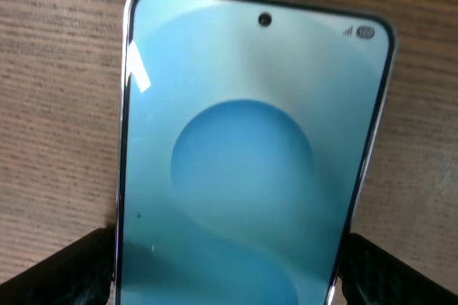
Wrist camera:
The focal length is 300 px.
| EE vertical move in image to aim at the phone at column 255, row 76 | up |
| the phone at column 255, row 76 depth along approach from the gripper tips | 7 mm |
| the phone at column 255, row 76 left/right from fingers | right by 7 mm |
